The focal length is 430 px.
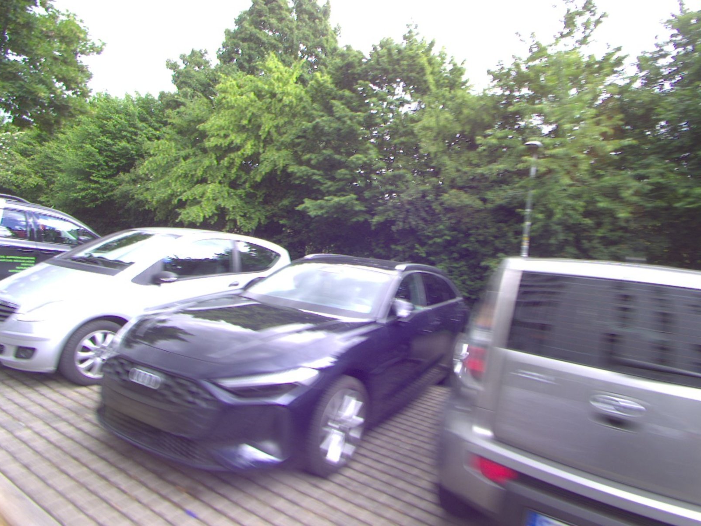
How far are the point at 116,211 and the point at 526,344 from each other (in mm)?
22209

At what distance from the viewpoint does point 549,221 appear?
8764 mm

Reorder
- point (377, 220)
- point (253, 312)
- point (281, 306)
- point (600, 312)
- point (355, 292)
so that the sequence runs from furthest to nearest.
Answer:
point (377, 220)
point (355, 292)
point (281, 306)
point (253, 312)
point (600, 312)

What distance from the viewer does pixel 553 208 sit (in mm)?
7926

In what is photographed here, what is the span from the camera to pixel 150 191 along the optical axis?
1646 centimetres

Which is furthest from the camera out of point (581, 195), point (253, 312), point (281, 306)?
point (581, 195)

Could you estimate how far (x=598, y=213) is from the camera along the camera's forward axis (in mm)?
8512

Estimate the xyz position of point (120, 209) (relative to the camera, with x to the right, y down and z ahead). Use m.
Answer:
(-10.48, -2.32, 20.52)

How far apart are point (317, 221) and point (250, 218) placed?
8.63ft

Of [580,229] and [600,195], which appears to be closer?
[600,195]

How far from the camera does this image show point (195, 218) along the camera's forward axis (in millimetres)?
12531

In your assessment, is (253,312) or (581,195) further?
(581,195)

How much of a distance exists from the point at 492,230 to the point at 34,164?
2463 cm

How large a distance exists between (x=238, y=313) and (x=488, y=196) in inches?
319

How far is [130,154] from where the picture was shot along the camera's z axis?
19.7m

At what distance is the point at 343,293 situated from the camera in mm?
5160

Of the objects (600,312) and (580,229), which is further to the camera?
(580,229)

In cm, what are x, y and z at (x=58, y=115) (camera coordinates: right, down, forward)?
(-688, -334, 1074)

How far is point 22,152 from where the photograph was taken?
24.8 m

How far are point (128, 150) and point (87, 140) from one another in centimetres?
315

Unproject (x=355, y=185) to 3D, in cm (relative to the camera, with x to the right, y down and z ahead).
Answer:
(16, -228, 1330)

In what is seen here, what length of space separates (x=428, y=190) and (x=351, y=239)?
4.56m

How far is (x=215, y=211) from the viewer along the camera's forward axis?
13.5 meters
